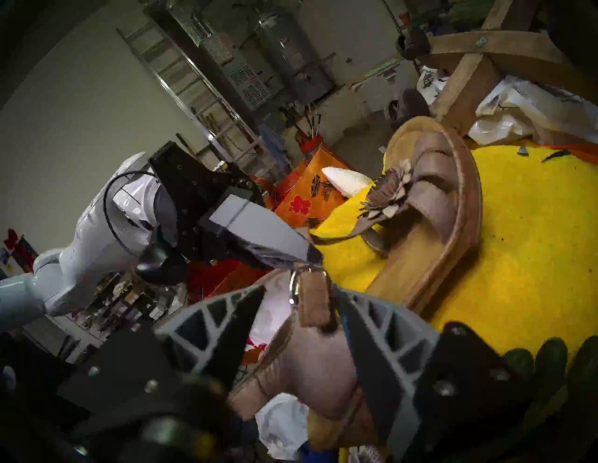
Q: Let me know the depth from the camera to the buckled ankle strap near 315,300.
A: I'd say 11.2 centimetres.
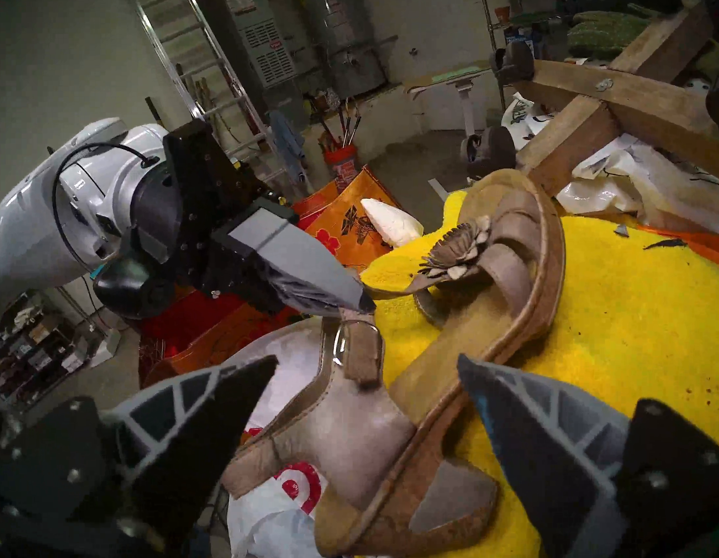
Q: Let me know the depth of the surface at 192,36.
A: I'd say 219.5 centimetres.
